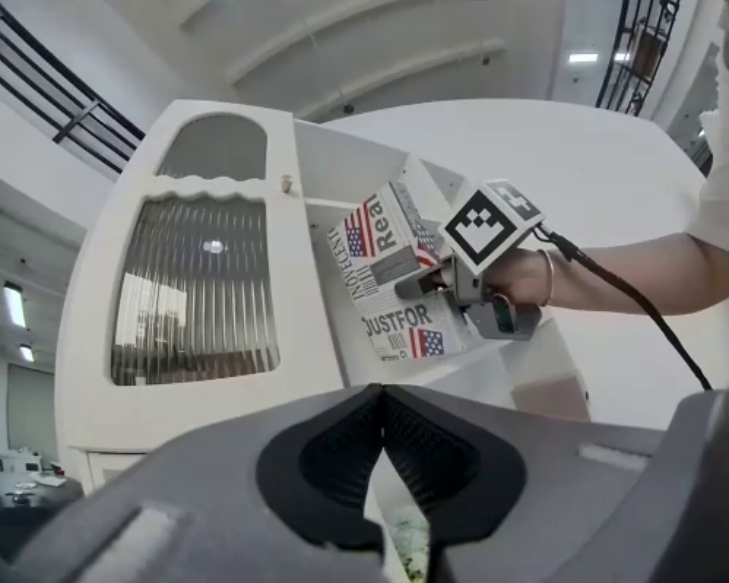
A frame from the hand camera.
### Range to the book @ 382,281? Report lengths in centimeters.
approx. 35.0 cm

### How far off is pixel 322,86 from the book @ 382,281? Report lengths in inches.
approx. 191.8 in

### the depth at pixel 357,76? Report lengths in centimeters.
approx. 319.3 cm

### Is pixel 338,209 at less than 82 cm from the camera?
yes

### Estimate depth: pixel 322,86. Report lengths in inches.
approx. 126.3 in

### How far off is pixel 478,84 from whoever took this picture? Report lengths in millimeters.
approx. 3079 mm

